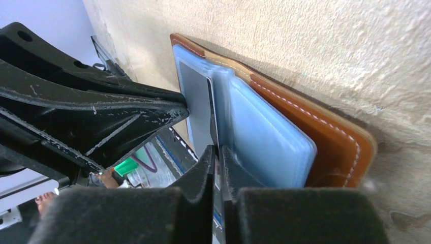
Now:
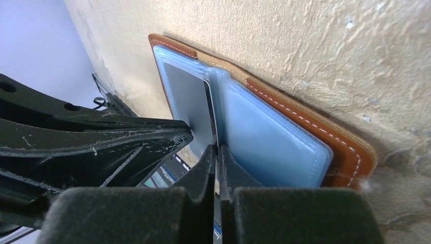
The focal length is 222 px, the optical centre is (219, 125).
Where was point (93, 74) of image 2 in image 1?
[92, 36]
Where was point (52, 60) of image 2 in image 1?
[48, 16]
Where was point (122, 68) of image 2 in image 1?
[128, 38]
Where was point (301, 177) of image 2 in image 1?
hidden
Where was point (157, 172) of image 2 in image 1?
[155, 149]
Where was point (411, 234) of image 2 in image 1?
moved
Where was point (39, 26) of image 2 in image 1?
out of view
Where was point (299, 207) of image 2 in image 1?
on the gripper
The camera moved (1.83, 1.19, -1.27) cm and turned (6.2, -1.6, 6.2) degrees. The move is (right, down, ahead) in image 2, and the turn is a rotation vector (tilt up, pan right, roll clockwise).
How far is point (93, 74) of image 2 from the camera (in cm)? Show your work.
Same point in image 1: (92, 36)
Lens distortion: small
With the camera's turn undone = (92, 36) rotated by (-6.2, 1.6, -6.2) degrees = (97, 77)
Parallax in x = 97 − 93 = 4 px, too small to triangulate
Estimated depth ≈ 68.4 cm
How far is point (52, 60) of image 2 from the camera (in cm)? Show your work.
Same point in image 1: (48, 16)
Lens distortion: small
With the camera's turn undone = (48, 16) rotated by (-6.2, 1.6, -6.2) degrees = (55, 64)
Parallax in y = 64 − 60 = 4 px, too small to triangulate
Estimated depth ≈ 61.0 cm
